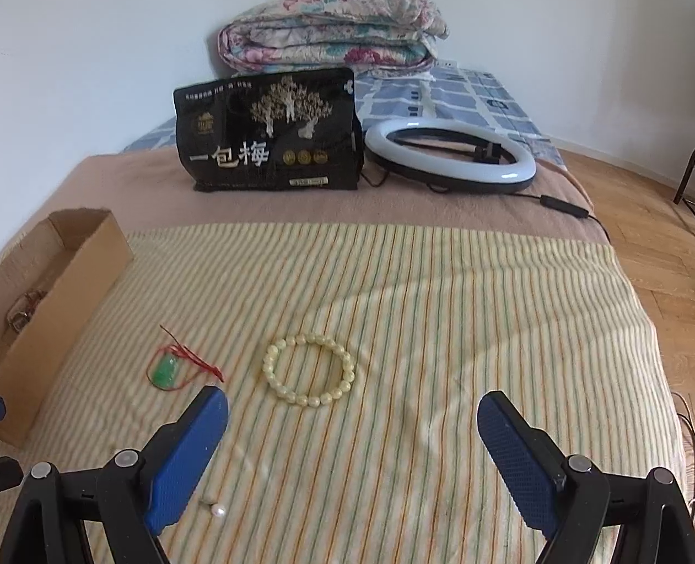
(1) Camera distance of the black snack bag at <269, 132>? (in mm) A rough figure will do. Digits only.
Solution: 367
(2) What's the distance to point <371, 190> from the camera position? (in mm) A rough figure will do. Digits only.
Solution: 400
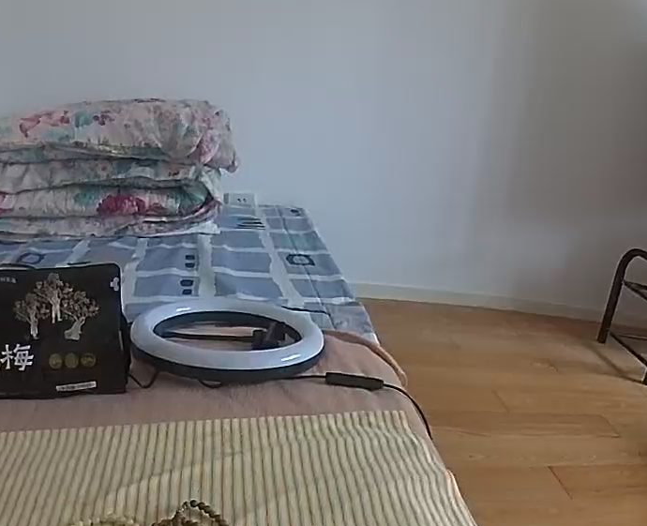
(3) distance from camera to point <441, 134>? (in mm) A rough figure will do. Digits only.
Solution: 1883
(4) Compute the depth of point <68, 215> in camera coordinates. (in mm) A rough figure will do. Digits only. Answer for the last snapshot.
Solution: 1283
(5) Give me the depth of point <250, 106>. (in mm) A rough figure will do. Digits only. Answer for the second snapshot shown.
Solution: 1766
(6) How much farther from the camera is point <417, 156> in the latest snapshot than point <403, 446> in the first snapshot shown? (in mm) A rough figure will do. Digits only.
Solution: 1707
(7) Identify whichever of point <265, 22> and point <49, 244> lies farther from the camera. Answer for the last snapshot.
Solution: point <265, 22>
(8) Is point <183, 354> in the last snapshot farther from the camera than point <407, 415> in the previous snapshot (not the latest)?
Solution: yes
